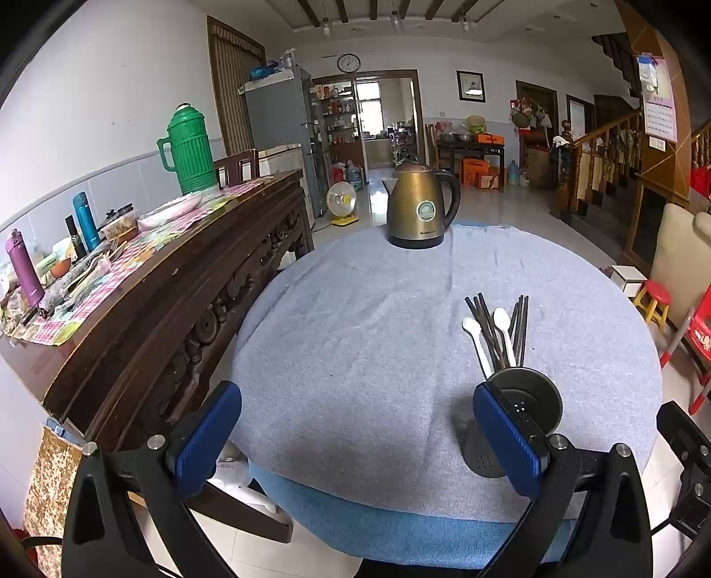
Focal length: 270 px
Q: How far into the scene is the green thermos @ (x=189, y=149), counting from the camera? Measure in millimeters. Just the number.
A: 595
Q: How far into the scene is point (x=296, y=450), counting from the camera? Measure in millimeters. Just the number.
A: 282
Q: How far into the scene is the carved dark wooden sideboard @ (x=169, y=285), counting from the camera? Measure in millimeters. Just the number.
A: 303
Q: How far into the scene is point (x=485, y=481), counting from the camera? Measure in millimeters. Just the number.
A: 215
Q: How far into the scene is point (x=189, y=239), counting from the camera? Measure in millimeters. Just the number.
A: 345
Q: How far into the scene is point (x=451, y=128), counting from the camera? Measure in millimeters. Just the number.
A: 3578
